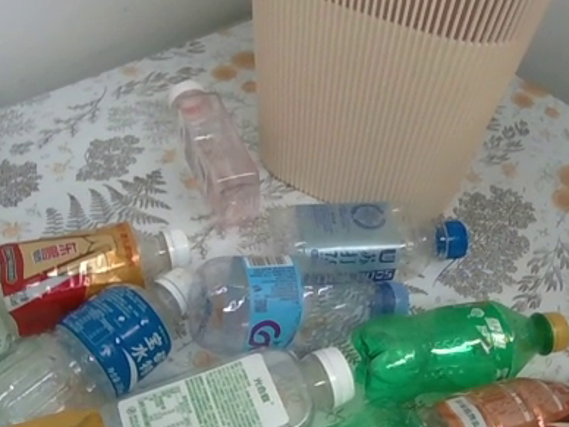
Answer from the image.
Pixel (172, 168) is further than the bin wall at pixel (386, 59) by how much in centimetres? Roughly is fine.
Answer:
About 16 cm
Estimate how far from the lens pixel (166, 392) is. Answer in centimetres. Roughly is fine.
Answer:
About 36 cm
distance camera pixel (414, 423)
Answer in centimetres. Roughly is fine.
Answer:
About 35 cm
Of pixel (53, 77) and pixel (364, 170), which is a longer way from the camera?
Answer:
Pixel (53, 77)
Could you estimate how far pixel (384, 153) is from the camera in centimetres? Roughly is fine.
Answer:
About 46 cm
